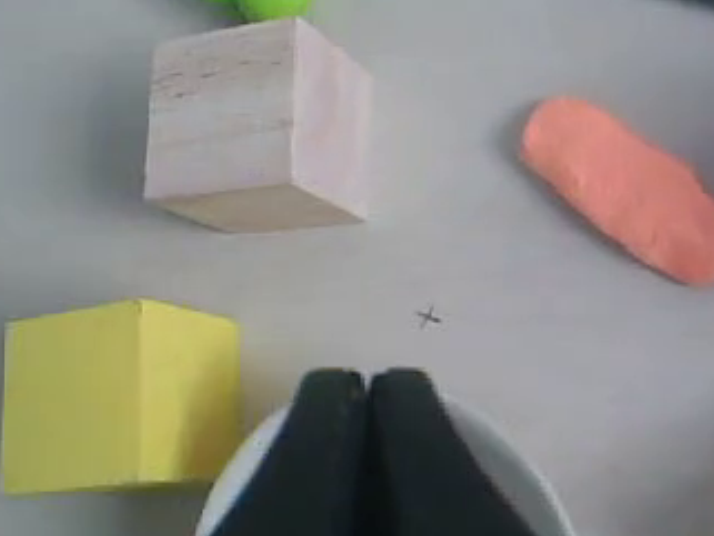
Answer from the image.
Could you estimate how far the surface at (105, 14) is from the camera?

The camera is 19.3in from the surface at (105, 14).

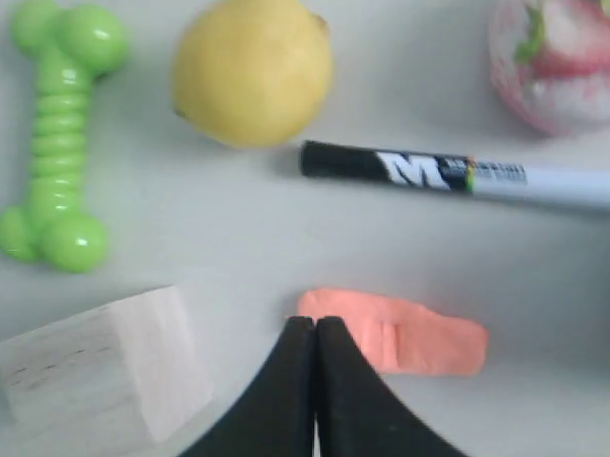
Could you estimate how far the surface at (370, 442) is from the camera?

The camera is 2.7in from the surface at (370, 442).

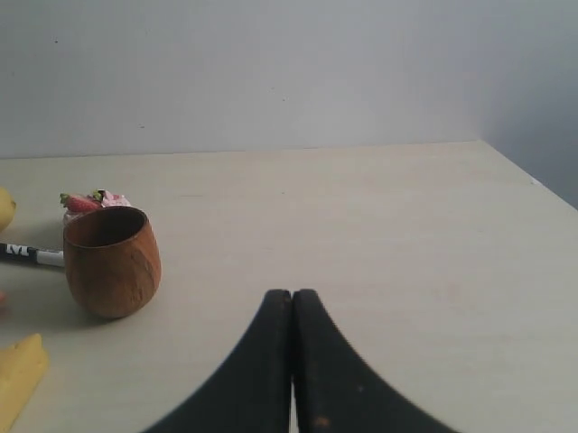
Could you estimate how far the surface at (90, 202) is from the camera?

The camera is 17.9in from the surface at (90, 202).

